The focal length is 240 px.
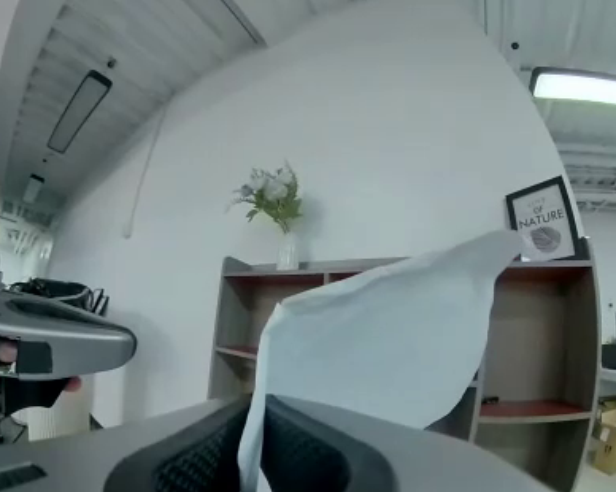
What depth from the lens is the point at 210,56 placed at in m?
1.464

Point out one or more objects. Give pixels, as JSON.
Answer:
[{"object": "sheet", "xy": [380, 329]}]

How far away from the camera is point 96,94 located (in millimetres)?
1163

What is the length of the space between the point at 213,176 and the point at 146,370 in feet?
3.182

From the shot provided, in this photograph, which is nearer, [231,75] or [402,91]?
[402,91]

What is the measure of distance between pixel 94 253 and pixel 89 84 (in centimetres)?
128.5

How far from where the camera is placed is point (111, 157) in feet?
6.444

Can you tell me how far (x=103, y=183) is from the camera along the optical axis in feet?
5.985

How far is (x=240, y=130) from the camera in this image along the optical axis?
1.085m

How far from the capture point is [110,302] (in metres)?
1.135

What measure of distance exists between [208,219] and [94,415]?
4.874 ft

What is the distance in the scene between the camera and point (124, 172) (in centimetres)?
162.2

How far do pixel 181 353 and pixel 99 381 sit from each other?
2.887ft

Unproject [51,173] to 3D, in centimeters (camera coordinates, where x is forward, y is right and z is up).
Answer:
(217.8, -350.5, 118.8)

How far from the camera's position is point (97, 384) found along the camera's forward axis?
96.7 cm

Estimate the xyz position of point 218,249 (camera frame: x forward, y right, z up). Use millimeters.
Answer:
(890, -347, -11)

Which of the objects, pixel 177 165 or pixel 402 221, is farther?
pixel 177 165

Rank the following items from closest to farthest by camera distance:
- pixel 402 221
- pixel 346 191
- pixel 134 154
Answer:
pixel 402 221, pixel 346 191, pixel 134 154
